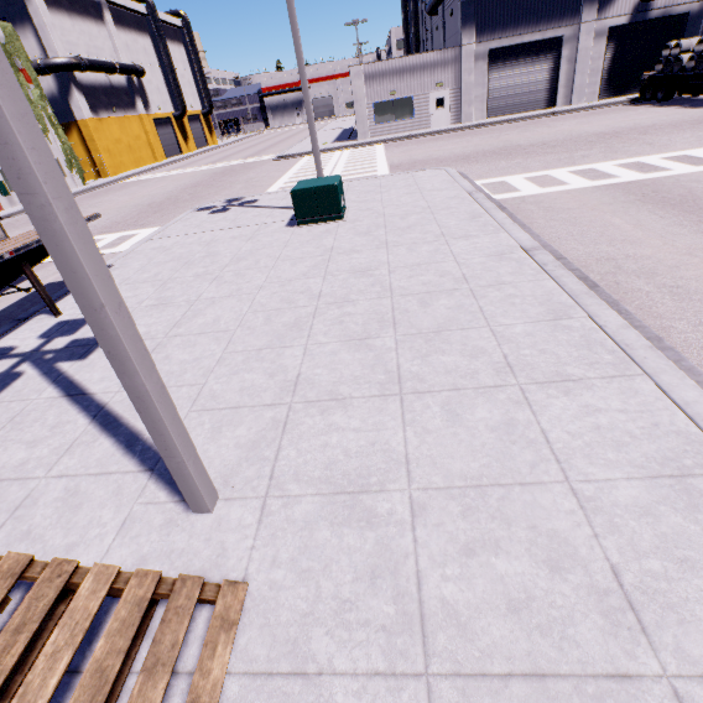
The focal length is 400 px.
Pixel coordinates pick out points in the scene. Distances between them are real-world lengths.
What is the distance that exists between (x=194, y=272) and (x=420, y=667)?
8.63m

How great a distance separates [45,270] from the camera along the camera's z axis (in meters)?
12.3

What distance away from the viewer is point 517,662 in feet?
7.58

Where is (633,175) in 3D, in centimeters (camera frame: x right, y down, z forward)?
(822, -518, 1152)

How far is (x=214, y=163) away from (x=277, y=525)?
39100 mm

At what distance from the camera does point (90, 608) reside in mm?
2541

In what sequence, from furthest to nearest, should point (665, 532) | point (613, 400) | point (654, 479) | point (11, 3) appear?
point (11, 3) → point (613, 400) → point (654, 479) → point (665, 532)

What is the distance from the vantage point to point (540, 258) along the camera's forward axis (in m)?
6.85

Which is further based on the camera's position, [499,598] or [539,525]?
[539,525]

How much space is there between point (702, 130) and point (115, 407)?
22.0 meters

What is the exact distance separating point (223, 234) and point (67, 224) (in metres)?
10.3

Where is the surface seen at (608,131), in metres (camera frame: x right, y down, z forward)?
(12.11, -10.42, 18.53)

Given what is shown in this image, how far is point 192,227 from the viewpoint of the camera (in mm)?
13152

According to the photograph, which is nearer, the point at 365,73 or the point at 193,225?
the point at 193,225

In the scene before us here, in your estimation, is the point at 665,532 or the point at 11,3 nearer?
the point at 665,532

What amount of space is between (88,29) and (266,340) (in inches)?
1938

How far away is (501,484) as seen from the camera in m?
3.28

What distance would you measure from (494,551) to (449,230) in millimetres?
7405

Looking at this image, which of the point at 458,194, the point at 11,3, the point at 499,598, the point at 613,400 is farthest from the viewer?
the point at 11,3

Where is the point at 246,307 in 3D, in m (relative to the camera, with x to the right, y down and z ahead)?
(-1.87, -0.80, 7.00)

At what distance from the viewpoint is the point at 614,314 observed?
5052 mm

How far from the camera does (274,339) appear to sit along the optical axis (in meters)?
5.84

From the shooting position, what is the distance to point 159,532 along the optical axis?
335 cm
